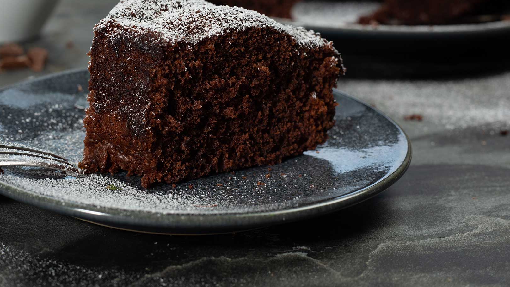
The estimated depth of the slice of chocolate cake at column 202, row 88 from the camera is 0.418 m.
